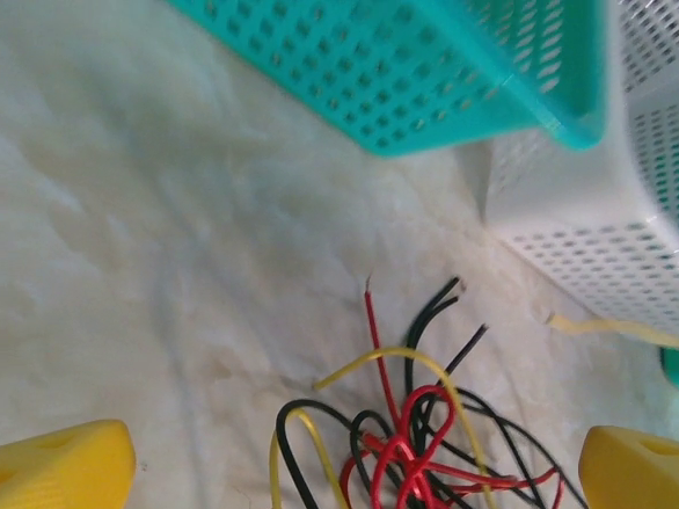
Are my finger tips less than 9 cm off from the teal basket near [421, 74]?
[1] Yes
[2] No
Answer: 2
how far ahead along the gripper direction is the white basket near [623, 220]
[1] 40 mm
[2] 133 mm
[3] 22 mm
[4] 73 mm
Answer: 2
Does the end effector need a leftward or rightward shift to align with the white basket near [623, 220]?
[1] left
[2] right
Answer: 2
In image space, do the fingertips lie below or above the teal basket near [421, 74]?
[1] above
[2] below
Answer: 2
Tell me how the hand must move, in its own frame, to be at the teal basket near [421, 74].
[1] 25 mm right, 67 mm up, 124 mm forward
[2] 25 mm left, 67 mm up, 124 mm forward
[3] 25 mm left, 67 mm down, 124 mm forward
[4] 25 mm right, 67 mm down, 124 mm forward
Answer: 1
